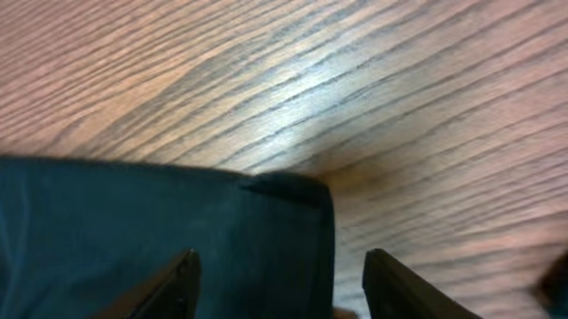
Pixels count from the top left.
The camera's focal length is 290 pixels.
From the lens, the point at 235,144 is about 15 cm away.
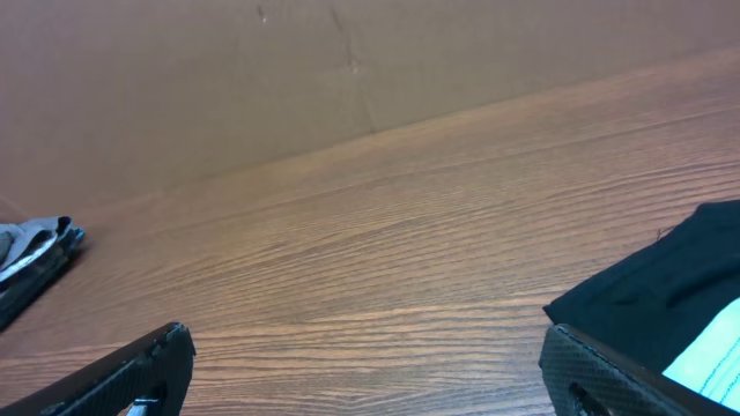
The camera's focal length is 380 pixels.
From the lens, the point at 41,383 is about 39 cm away.
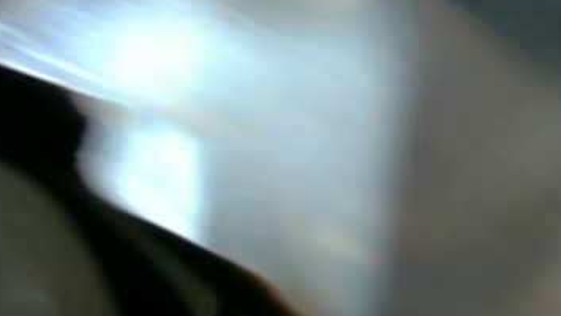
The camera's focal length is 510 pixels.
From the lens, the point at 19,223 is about 10 cm away.
